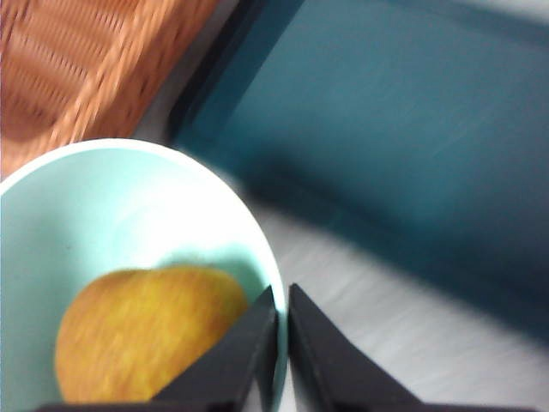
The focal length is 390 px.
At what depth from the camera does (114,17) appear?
0.287 m

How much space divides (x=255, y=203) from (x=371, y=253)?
0.239ft

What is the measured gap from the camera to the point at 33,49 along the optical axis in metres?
0.296

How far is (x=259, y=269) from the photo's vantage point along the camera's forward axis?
0.134 meters

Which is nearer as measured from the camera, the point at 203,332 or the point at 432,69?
the point at 203,332

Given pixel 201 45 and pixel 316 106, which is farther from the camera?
pixel 201 45

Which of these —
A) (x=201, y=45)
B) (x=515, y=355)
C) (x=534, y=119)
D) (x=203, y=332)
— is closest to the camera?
(x=203, y=332)

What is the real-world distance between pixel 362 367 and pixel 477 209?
0.155m

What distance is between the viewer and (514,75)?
0.707ft

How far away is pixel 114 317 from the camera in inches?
4.94

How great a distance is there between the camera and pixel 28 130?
0.270 m

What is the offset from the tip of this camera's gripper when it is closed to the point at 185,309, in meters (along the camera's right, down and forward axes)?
(-0.032, 0.004, 0.002)

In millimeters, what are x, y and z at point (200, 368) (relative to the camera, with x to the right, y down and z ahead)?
(-16, 32, 76)

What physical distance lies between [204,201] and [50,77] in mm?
215

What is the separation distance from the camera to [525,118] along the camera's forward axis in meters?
0.208

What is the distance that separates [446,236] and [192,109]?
175 millimetres

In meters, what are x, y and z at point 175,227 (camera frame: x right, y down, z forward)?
(-0.045, 0.009, 0.163)

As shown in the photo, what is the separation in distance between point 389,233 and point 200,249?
10.2cm

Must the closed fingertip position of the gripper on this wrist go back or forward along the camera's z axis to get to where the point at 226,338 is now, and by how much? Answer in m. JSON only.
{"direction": "back", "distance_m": 0.035}

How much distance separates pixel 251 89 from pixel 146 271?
15.1 cm

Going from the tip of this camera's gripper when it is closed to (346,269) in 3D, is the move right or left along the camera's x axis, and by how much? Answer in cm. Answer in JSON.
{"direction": "right", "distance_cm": 3.5}

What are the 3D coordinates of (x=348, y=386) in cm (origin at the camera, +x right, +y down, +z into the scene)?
(1.2, 3.3, 7.0)

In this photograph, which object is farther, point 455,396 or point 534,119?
point 534,119

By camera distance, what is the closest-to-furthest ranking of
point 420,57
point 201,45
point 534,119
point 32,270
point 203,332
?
point 203,332, point 32,270, point 534,119, point 420,57, point 201,45

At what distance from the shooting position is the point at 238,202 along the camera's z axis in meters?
0.114

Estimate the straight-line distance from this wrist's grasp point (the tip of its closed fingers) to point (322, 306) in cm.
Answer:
9.2

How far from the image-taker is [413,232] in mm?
205
